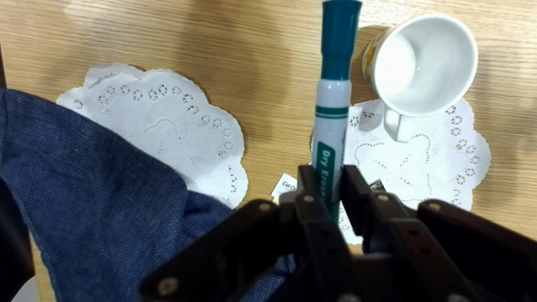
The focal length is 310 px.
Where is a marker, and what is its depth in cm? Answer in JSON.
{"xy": [334, 96], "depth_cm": 14.8}
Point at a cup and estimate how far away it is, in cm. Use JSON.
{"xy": [423, 69], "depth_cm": 35.4}
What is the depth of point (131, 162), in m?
0.414
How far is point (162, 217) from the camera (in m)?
0.414
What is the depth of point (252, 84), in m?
0.382
